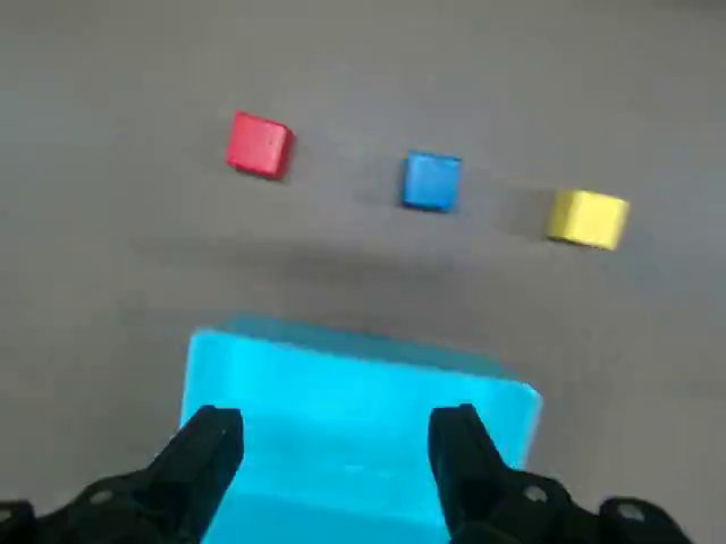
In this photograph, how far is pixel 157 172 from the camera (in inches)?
18.09

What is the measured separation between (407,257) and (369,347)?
10.7cm

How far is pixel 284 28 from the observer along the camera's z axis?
1.438 ft

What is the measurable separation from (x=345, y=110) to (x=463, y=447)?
40.6cm

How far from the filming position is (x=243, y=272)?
479 mm

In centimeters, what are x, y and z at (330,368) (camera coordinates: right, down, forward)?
(-4.1, 10.5, 49.8)

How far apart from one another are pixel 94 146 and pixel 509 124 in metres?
0.435

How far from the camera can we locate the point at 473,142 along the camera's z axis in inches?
18.13

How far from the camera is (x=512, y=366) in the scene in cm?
50.3

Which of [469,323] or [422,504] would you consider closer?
[469,323]

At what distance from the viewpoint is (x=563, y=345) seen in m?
0.500

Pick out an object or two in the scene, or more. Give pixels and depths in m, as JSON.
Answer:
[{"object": "red block", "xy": [260, 144], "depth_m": 0.410}, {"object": "box", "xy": [364, 397], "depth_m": 0.504}]

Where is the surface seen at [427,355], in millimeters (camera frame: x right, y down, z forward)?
(63, 82, 455)

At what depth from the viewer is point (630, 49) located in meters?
0.448

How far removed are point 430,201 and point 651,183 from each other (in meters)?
0.254

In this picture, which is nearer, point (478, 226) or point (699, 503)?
point (478, 226)

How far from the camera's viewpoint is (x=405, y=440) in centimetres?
51.4
